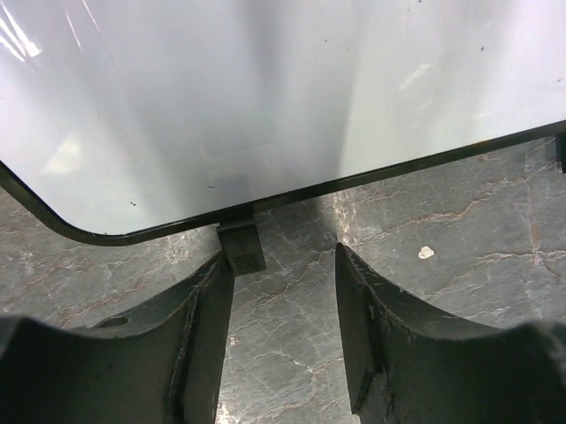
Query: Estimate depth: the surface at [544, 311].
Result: 17.2 cm from the camera.
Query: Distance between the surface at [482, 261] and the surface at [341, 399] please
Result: 9.7 cm or so.
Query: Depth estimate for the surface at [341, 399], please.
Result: It's 17.2 cm away.
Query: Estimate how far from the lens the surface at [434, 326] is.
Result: I'd estimate 6.9 cm.
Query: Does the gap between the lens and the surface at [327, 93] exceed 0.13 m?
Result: no
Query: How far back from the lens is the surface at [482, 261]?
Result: That's 16.4 cm.
